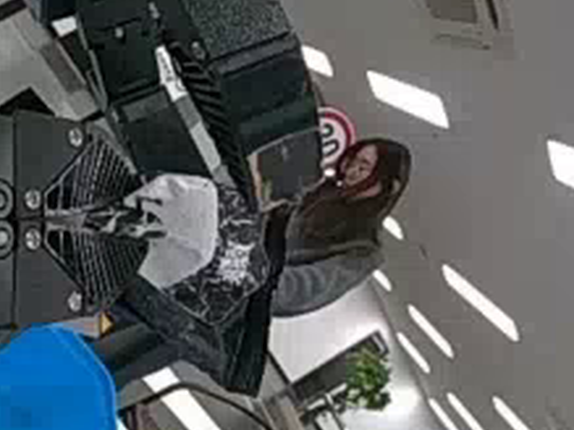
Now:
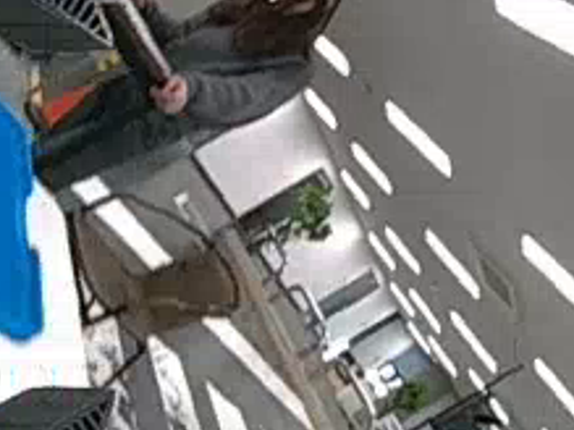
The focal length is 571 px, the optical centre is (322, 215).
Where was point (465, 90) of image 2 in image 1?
[526, 253]
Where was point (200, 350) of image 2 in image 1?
out of view
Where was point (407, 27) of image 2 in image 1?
[461, 193]
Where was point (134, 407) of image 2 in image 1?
out of view
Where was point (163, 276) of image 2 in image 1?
out of view
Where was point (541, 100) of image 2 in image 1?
out of view
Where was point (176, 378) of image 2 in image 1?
out of view
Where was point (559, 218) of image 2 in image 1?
out of view
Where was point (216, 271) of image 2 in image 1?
out of view
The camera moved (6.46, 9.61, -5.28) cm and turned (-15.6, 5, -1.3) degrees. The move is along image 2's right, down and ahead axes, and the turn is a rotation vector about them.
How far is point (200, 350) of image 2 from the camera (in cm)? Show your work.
In image 1: out of view, so can't triangulate
Estimated depth ≈ 416.6 cm
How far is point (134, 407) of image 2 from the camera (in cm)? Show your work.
In image 1: out of view, so can't triangulate
Estimated depth ≈ 259.4 cm
